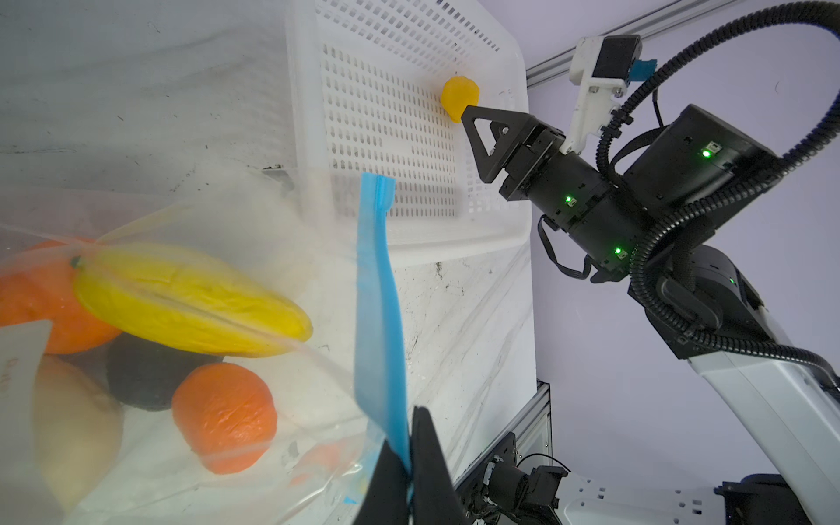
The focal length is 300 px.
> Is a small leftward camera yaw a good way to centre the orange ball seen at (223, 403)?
Yes
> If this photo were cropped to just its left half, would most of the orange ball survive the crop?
Yes
